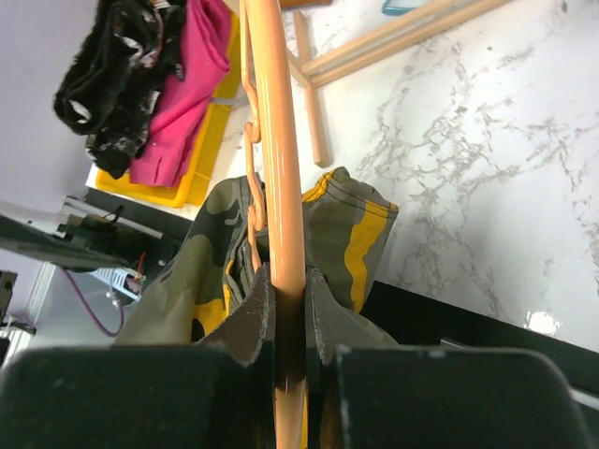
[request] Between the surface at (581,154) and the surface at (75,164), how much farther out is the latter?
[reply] That's about 47.2 centimetres.
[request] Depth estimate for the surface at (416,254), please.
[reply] 43.3 centimetres, roughly.
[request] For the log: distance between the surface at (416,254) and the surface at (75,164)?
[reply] 79.5 centimetres
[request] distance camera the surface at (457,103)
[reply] Depth: 44.6 centimetres.
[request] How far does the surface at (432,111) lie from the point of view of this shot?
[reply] 45.9 centimetres from the camera.
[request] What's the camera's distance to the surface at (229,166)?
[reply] The camera is 61.2 centimetres from the surface at (229,166).
